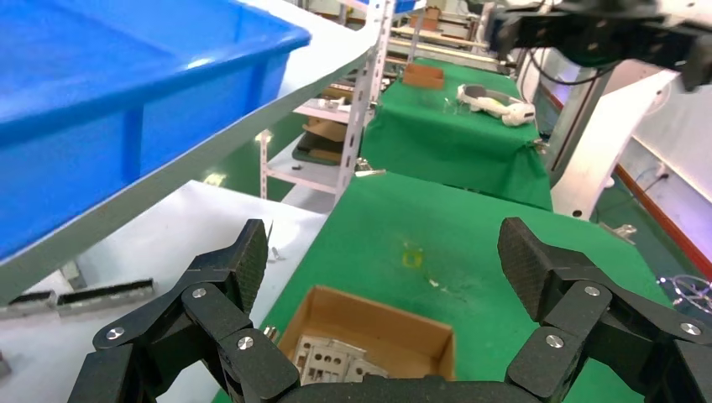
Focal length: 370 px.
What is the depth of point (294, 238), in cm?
80.0
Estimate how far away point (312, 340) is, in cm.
44.1
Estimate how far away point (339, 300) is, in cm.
45.5
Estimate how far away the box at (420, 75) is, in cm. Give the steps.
True span ~ 17.4 cm
Endpoints: (405, 73), (443, 79)
Span in pixels = sqrt((443 - 405)**2 + (79 - 73)**2) = 38 px
Distance = focal length * true span / span in pixels = 370 * 17.4 / 38 = 169.4 cm
